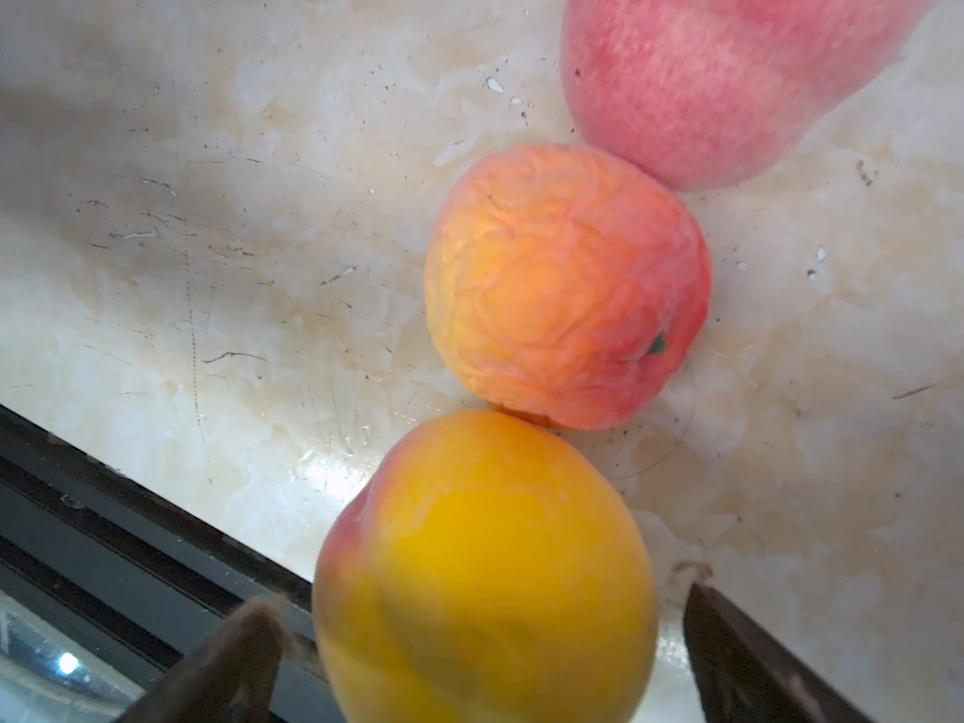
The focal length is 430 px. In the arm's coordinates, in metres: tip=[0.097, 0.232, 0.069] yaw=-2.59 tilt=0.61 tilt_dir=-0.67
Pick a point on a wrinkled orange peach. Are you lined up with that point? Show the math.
Wrinkled orange peach: pixel (567, 286)
Spot straight below the gripper: (484, 619)
Gap right in the picture ~ 0.019 m
Gap up in the picture ~ 0.067 m
Picture right, in the arm's axes = (cos(yaw), sin(yaw)) = (cos(-2.59), sin(-2.59)) = (-0.852, -0.524)
Picture up, in the arm's axes = (-sin(yaw), cos(yaw)) = (0.524, -0.852)
Move = gap right * picture right + gap up * picture up = 0.019 * (-0.852, -0.524) + 0.067 * (0.524, -0.852) = (0.019, -0.067) m
New position = tip + move = (0.097, 0.232) + (0.019, -0.067) = (0.116, 0.165) m
Distance to move = sqrt(0.019**2 + (-0.067)**2) = 0.070 m
Lined up (within 0.02 m)? 0.070 >= 0.02, so no
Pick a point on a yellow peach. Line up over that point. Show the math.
Yellow peach: pixel (480, 533)
Spot straight below the gripper: (484, 619)
Gap right in the picture ~ 0.002 m
Gap up in the picture ~ 0.020 m
Picture right, in the arm's axes = (cos(yaw), sin(yaw)) = (cos(-2.59), sin(-2.59)) = (-0.852, -0.524)
Picture up, in the arm's axes = (-sin(yaw), cos(yaw)) = (0.524, -0.852)
Move = gap right * picture right + gap up * picture up = 0.002 * (-0.852, -0.524) + 0.020 * (0.524, -0.852) = (0.009, -0.018) m
New position = tip + move = (0.097, 0.232) + (0.009, -0.018) = (0.106, 0.214) m
Distance to move = sqrt(0.009**2 + (-0.018)**2) = 0.02012 m
Lined up before moving (within 0.02 m)? 0.02012 >= 0.02, so no
